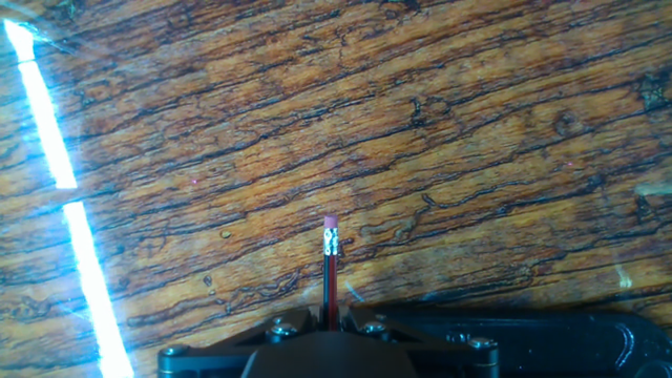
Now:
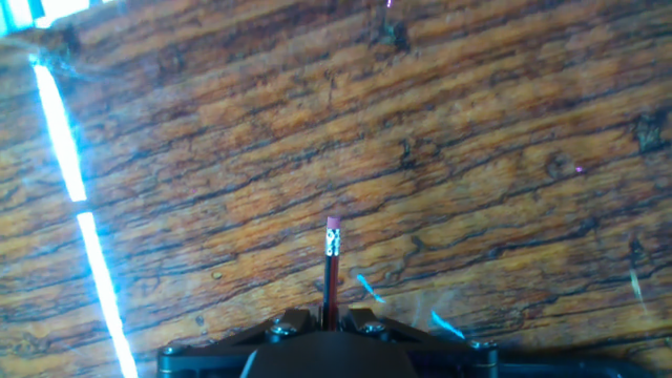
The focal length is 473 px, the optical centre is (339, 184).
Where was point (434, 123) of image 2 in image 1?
[444, 81]
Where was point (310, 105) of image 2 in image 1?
[320, 62]
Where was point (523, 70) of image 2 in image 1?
[530, 31]
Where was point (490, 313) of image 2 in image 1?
[501, 270]
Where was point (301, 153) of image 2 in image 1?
[312, 111]
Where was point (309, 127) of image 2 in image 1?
[319, 84]
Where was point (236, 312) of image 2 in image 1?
[245, 271]
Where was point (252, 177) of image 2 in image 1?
[262, 135]
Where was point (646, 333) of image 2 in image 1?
[652, 288]
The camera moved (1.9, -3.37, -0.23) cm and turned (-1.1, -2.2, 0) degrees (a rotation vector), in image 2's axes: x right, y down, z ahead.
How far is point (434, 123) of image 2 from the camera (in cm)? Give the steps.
Match in image 1: (444, 81)
Lens distortion: small
Corrected for the turn = (444, 81) rotated by (1.1, 2.2, 0) degrees = (464, 70)
Shift in y = 70 - 123 = -53 px
Pixels from centre = 70 - 184 = -114 px
Depth = (focal length * move down - pixels from centre * move ahead) / shift = (473 * (-3.37) - (-114) * (-0.23)) / (-53) = (-1594.01 - 26.22) / (-53) = -1620.23 / (-53) = 30.6 cm
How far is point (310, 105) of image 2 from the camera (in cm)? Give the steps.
Match in image 1: (320, 62)
Lens distortion: small
Corrected for the turn = (320, 62) rotated by (1.1, 2.2, 0) degrees = (338, 52)
Shift in y = 52 - 105 = -53 px
Pixels from centre = 52 - 184 = -132 px
Depth = (focal length * move down - pixels from centre * move ahead) / shift = (473 * (-3.37) - (-132) * (-0.23)) / (-53) = (-1594.01 - 30.36) / (-53) = -1624.37 / (-53) = 30.6 cm
